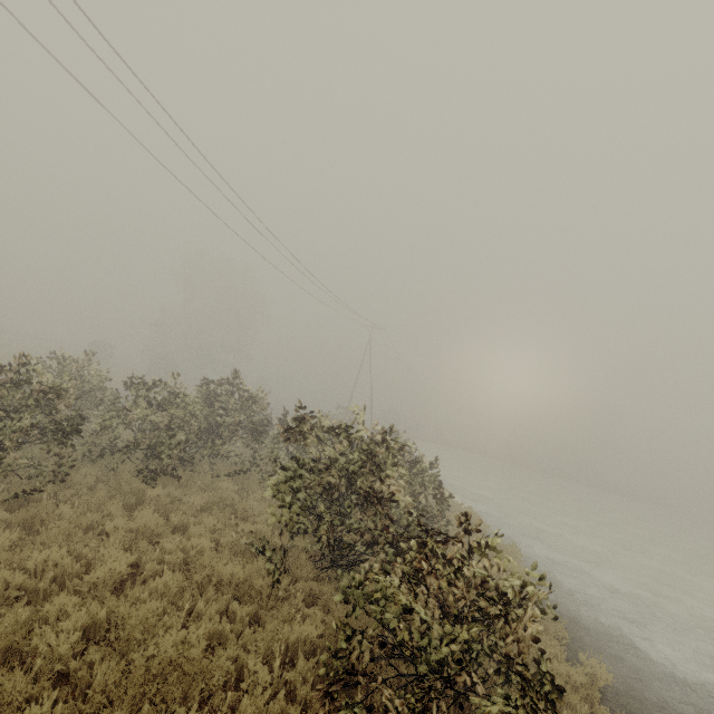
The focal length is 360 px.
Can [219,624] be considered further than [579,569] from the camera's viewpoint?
No

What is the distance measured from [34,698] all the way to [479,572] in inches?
199

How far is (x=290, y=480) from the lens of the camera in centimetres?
662

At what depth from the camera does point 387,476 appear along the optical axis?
24.9 ft

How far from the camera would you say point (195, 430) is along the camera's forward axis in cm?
1128

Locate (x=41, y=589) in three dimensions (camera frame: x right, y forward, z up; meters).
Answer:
(-4.73, 5.36, -3.49)

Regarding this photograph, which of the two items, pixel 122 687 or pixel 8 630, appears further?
pixel 8 630

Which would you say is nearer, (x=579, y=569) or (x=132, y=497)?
(x=132, y=497)

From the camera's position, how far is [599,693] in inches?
263

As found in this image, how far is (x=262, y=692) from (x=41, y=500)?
22.0 ft

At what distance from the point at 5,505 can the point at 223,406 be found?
19.8 feet

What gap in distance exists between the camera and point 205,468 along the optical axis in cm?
1279

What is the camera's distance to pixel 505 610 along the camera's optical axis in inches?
145

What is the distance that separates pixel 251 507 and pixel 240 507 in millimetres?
689

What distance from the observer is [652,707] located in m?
6.71

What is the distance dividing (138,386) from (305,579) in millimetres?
7813

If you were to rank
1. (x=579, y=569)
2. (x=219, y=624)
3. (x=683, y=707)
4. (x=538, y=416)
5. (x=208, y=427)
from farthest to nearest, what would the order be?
(x=538, y=416) → (x=579, y=569) → (x=208, y=427) → (x=683, y=707) → (x=219, y=624)

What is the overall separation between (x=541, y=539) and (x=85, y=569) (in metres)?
17.9

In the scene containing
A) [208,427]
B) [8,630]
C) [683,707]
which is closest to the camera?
[8,630]

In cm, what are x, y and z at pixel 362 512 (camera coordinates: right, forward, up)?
(11, 761, -332)

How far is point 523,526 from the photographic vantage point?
18719 millimetres
